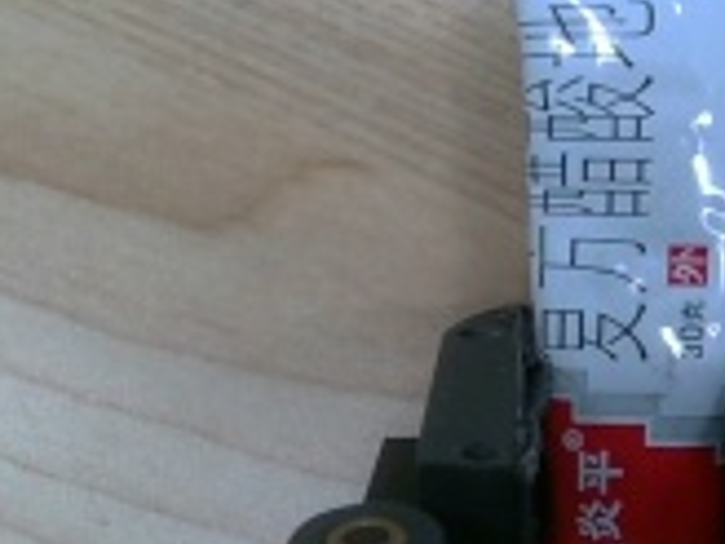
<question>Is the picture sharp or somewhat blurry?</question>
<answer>Somewhat blurry</answer>
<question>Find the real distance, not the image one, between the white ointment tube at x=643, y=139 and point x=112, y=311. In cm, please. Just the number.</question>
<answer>6.4</answer>
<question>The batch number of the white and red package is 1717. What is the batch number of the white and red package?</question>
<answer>1717</answer>
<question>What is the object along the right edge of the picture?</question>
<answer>It is a shiny white and red package with Chinese writing on it.</answer>
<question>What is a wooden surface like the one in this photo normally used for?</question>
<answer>Putting things on</answer>
